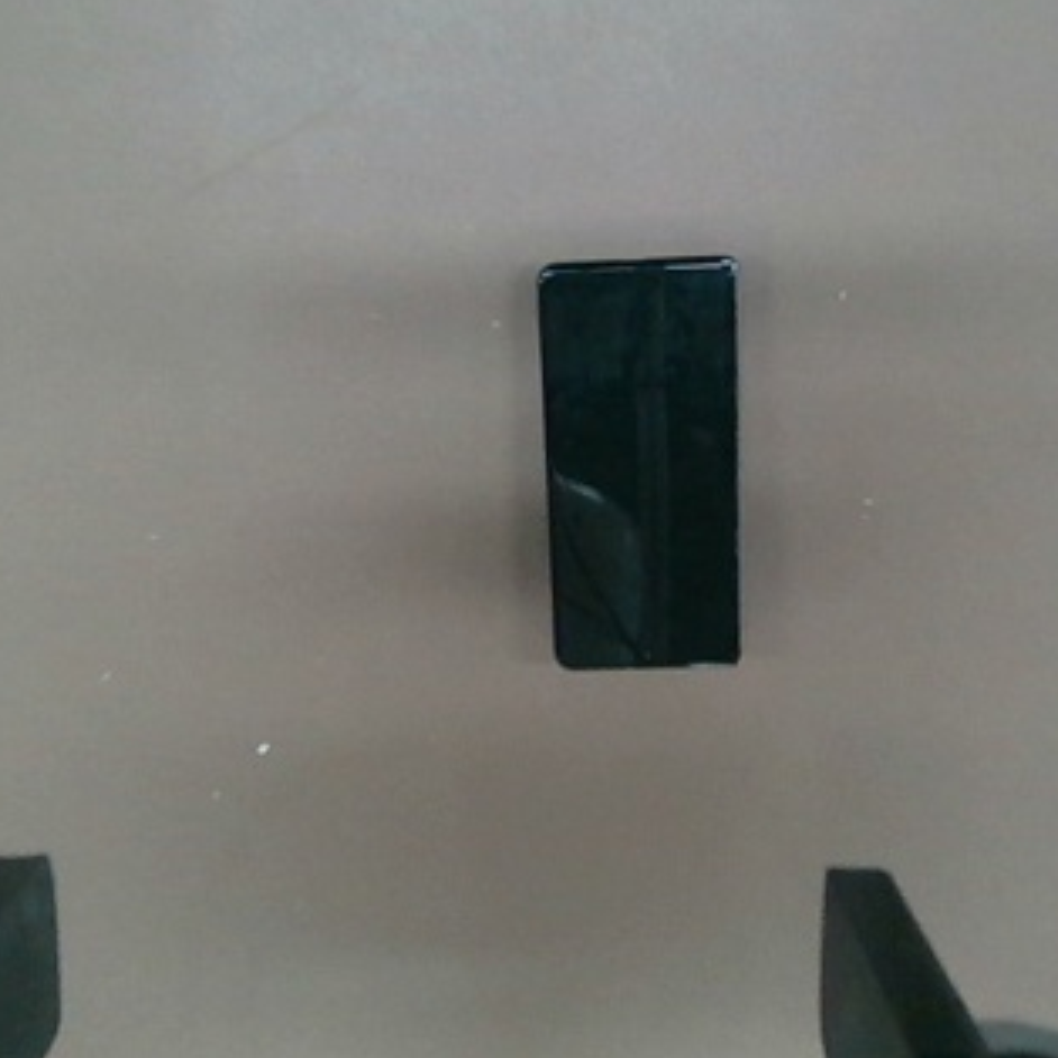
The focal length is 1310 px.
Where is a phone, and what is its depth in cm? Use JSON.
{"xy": [641, 466], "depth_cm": 48.3}
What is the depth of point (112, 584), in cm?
50.7
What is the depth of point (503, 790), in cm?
52.7
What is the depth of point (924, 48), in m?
0.453
